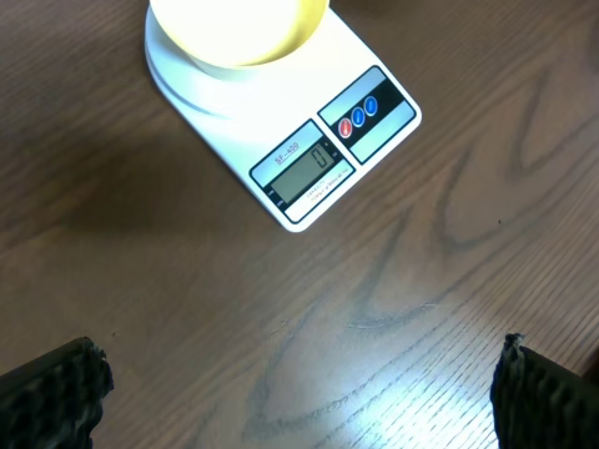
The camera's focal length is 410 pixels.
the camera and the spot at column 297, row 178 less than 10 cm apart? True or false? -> False
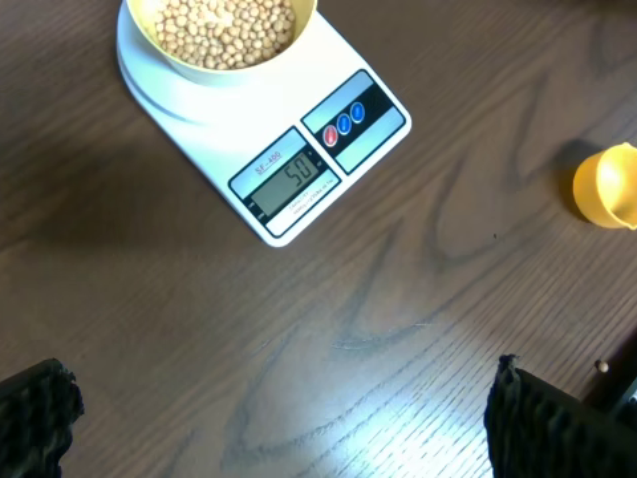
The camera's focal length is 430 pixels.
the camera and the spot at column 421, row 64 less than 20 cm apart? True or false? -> False
